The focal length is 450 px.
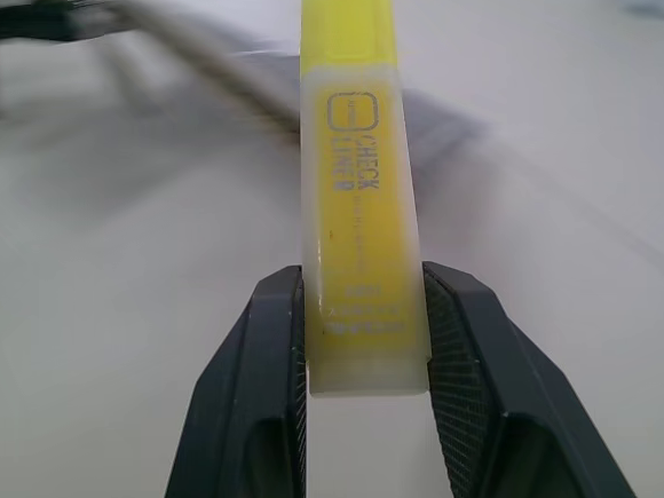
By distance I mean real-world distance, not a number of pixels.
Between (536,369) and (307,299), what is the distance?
0.042 meters

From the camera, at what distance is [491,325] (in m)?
0.070

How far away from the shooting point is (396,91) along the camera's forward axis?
0.349ft

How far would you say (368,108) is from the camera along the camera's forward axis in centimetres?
10.2

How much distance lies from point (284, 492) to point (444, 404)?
0.030 meters

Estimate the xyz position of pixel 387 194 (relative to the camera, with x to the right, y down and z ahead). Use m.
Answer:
(0.011, -0.011, 0.094)

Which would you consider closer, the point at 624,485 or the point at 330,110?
the point at 624,485

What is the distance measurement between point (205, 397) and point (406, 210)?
5.4 cm

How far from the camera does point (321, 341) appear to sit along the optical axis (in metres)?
0.084

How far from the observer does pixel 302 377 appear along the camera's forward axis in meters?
0.071

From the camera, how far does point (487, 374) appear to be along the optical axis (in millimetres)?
62

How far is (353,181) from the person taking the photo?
9.5cm

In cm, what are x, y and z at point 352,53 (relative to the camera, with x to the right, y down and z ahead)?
(0.5, -4.7, 10.9)

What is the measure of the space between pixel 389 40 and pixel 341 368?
8.0 centimetres

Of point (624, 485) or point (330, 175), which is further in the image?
point (330, 175)

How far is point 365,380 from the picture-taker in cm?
8.2

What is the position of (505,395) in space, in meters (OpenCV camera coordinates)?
(0.023, 0.019, 0.060)

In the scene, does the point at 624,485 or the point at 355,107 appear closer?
the point at 624,485

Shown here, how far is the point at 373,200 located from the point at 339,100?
2.7cm

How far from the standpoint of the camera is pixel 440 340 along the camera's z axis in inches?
3.10
